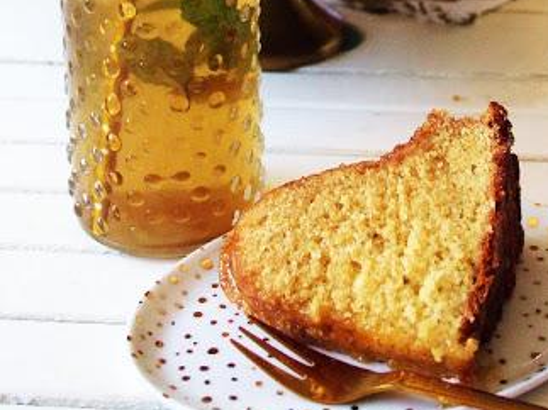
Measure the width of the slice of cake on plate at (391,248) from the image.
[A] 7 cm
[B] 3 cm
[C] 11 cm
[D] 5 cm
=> C
